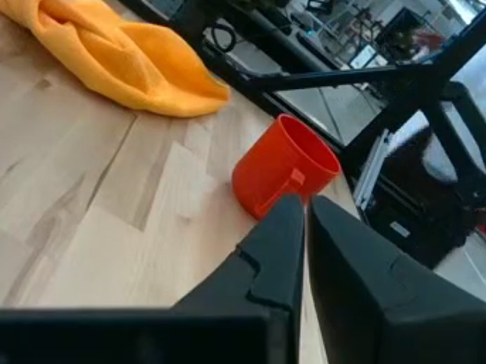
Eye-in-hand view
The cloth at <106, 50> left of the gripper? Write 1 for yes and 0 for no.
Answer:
1
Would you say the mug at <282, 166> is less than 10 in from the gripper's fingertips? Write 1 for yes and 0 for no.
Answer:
0
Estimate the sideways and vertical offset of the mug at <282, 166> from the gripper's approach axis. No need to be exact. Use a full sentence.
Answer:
In gripper coordinates, pointing the fingers straight at the mug at <282, 166> calls for a shift of 1 cm to the right and 13 cm down.
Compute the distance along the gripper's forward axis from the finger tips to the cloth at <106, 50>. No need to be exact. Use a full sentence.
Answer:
The fingertips would draw even with the cloth at <106, 50> after a forward move of 34 cm.
